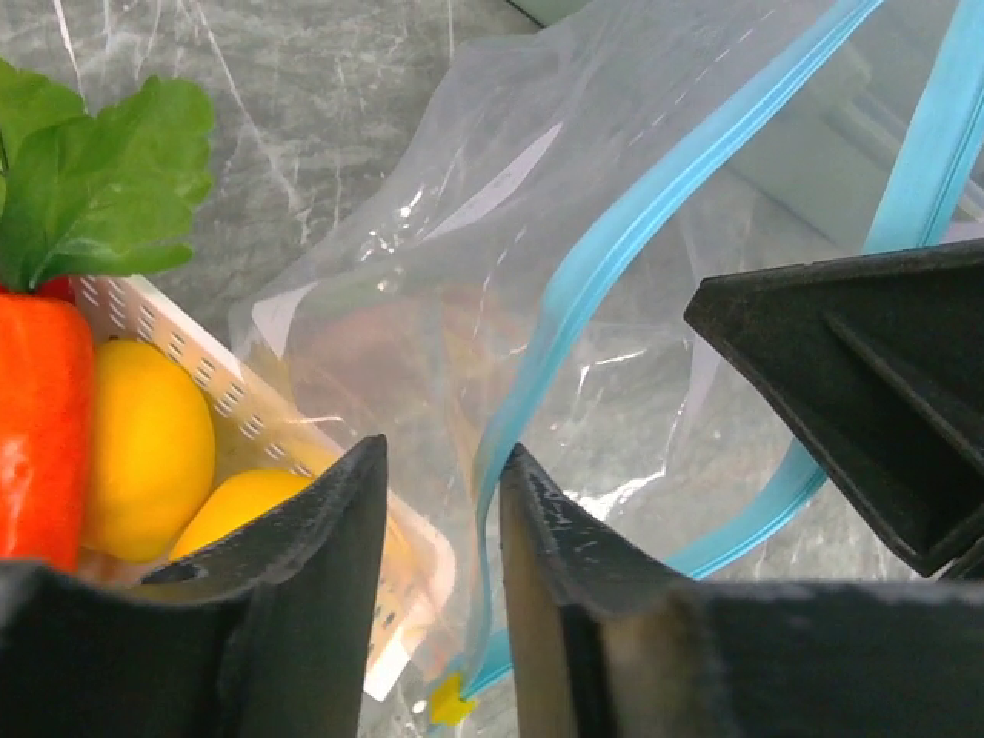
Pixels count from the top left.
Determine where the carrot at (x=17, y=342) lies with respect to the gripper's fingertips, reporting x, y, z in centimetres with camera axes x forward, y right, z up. (6.0, -13.8, 2.7)
